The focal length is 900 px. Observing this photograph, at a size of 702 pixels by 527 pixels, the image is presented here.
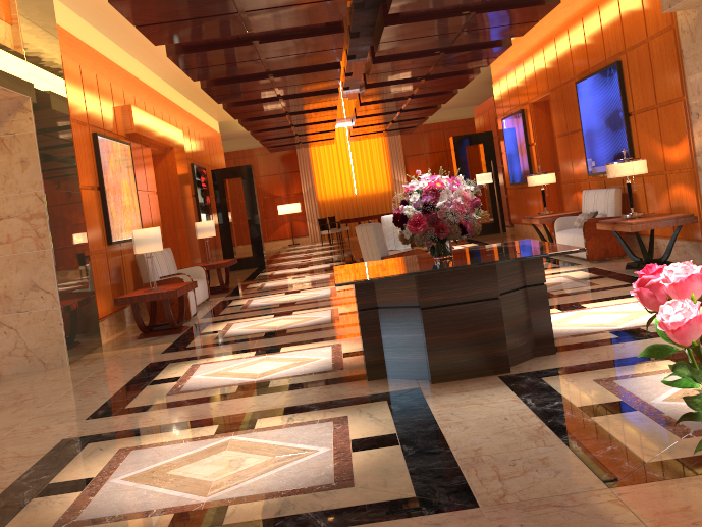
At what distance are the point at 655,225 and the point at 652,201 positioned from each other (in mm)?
1826

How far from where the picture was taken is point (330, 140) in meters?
28.2

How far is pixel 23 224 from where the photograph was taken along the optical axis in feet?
29.7

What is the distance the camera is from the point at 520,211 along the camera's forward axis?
19.3 meters

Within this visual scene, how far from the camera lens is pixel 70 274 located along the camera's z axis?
9.60m

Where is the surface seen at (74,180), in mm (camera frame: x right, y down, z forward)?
(-3138, -938, 10198)

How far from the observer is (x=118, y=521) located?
3998 mm

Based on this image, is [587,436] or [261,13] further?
[261,13]

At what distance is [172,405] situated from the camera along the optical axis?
640 cm

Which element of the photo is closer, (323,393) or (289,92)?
(323,393)

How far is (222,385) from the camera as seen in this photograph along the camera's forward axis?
271 inches

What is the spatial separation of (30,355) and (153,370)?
71.3 inches

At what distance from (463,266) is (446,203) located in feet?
2.41

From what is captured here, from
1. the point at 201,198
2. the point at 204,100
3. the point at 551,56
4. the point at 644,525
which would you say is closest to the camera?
the point at 644,525

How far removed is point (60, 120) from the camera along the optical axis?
32.6 ft

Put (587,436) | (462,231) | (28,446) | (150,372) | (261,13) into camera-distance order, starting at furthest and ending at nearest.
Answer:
1. (261,13)
2. (150,372)
3. (462,231)
4. (28,446)
5. (587,436)

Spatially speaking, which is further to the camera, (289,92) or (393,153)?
(393,153)

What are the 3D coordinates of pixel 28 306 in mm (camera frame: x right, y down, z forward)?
(-3257, 429, 9121)

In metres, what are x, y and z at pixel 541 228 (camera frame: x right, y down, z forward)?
(3.75, -0.69, 17.77)

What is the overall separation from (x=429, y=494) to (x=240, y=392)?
2.94 metres

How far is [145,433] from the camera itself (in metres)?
5.63

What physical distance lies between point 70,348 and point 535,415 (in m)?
5.92

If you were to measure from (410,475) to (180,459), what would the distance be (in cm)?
144
